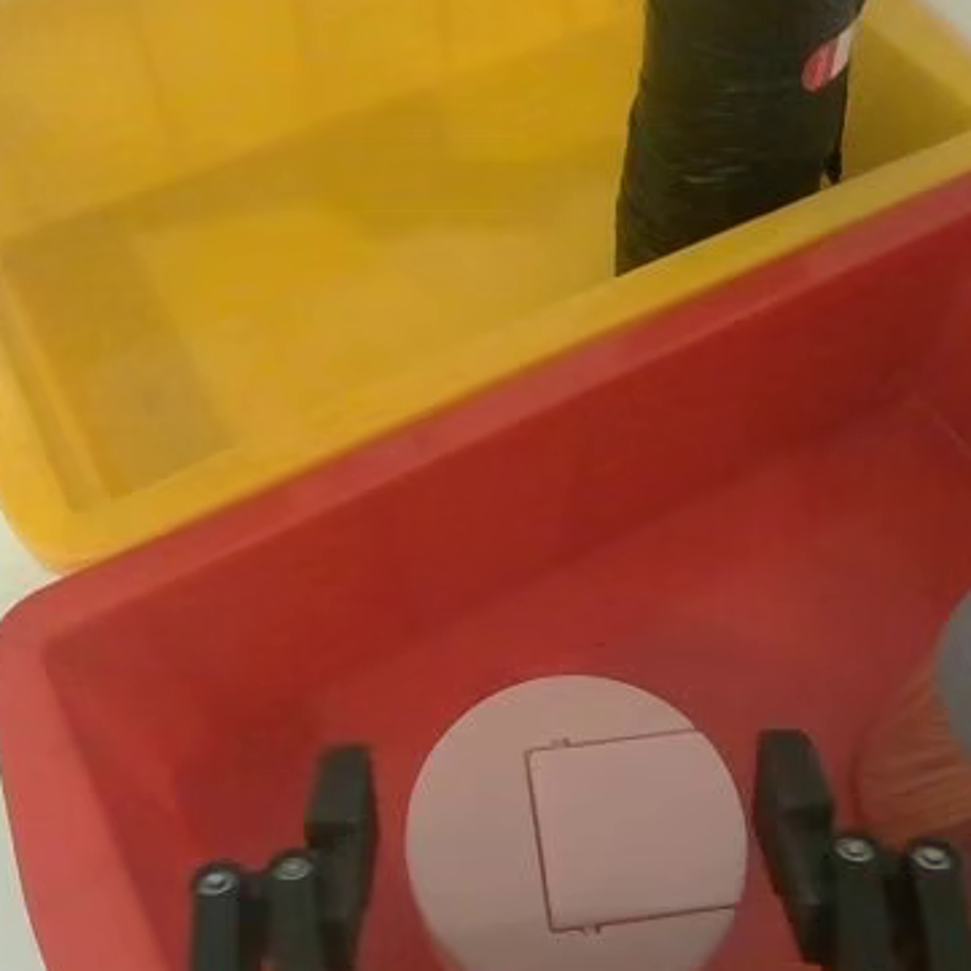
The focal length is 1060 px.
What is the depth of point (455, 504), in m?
0.215
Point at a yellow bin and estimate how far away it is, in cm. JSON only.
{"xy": [216, 216], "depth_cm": 31.9}
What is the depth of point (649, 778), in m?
0.154
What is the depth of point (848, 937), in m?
0.141
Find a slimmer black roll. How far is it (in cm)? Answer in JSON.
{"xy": [749, 12], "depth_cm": 20.2}
